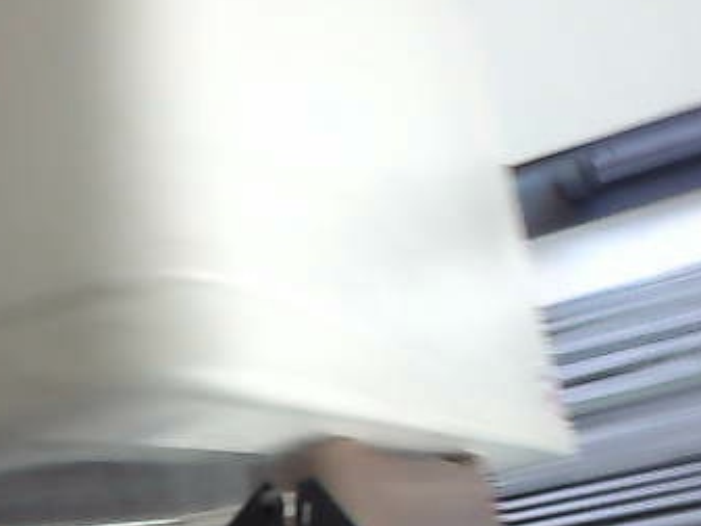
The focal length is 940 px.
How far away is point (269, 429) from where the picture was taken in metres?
0.133

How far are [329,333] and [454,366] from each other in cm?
8.2

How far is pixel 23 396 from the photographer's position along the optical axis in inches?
4.06

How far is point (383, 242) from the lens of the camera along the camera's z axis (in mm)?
180

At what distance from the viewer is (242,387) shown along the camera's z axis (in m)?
0.111

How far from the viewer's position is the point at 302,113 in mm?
153

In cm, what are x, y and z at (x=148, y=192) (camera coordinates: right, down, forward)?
(-2.3, -0.8, 10.7)

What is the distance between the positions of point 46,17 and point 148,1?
0.51 inches

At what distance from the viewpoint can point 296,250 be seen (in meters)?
0.136

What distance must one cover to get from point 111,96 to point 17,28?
0.71 inches

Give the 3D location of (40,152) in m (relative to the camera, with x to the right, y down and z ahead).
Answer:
(-0.037, -0.013, 0.110)

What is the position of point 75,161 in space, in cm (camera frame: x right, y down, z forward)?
(-3.2, -1.2, 10.8)

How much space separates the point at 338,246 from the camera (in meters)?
0.154

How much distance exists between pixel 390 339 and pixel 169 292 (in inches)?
2.89

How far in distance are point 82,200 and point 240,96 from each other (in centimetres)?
3.2

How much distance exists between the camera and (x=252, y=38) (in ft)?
0.460

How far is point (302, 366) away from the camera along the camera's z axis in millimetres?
129

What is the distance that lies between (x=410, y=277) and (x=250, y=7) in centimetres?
7.1
